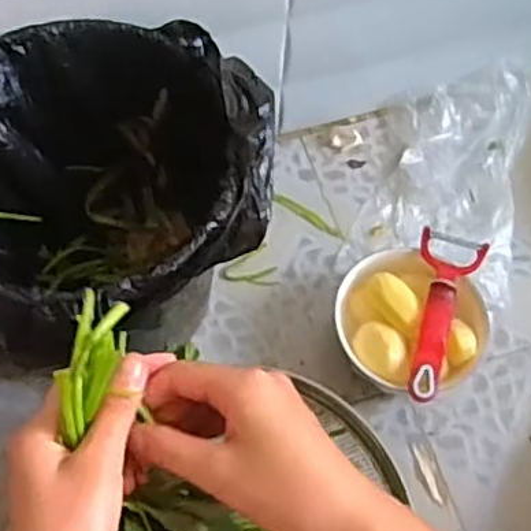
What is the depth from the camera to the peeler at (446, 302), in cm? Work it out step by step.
Edge pixels: (475, 247), (431, 399)
Physical size across the view ≈ 14.5 cm
Size in pixels = √((475 - 431)² + (399 - 247)²) = 158 px
Focal length ≈ 770 px
Depth = focal length × physical size / size in pixels = 770 × 14.5 / 158 = 70.7 cm
